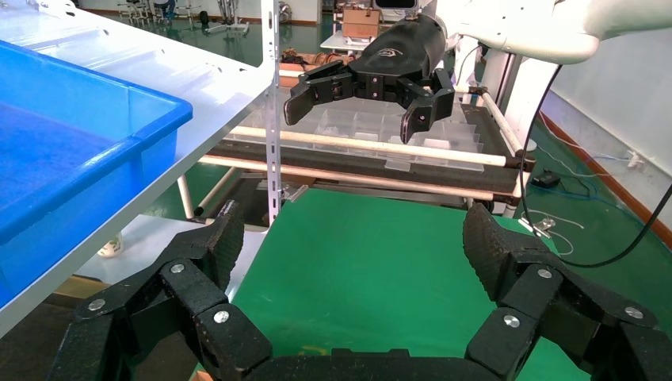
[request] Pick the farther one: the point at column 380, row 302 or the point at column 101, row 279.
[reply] The point at column 101, row 279.
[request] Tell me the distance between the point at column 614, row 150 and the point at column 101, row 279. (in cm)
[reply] About 316.3 centimetres.
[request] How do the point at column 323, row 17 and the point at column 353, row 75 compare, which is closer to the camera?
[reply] The point at column 353, row 75.
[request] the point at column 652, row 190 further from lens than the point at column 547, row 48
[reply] Yep.
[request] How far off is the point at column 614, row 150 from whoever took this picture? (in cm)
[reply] About 252.4 centimetres.
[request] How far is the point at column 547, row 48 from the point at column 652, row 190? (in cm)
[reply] About 239.0 centimetres.
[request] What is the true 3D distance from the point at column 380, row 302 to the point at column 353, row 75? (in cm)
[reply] About 38.4 centimetres.
